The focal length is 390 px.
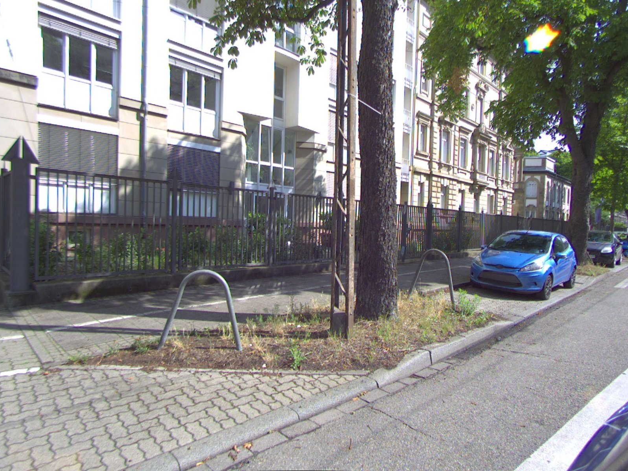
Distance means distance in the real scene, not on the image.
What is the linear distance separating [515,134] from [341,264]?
47.7 ft

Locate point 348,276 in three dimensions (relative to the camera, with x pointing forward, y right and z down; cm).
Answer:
(463, 41, 47)

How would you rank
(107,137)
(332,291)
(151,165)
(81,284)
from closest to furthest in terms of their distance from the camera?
(81,284)
(332,291)
(107,137)
(151,165)

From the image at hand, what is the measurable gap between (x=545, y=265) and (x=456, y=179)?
2178 cm

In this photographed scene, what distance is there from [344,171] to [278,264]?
530cm

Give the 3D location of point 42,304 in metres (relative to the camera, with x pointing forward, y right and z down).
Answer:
(5.78, -4.09, 1.01)

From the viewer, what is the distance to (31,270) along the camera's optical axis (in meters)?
6.79

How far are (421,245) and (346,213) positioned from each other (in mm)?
10551

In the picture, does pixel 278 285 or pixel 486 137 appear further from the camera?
pixel 486 137

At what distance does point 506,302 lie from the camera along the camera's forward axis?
8167 mm

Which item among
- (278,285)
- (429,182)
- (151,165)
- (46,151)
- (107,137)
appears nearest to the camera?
(278,285)

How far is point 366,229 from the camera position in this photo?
5377mm

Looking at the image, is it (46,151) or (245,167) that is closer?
(46,151)

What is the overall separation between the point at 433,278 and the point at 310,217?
9298 mm

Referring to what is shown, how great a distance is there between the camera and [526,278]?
8.58 meters

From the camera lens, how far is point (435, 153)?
87.8 ft

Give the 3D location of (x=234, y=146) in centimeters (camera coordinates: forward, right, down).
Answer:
(1532, -317, -340)

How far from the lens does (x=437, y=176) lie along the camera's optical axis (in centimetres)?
2710

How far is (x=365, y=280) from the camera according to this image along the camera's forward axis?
5.42m

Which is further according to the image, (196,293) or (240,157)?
(240,157)

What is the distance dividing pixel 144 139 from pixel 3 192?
4.16 metres

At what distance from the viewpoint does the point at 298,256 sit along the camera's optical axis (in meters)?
10.1

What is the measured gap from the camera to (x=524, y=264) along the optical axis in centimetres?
867
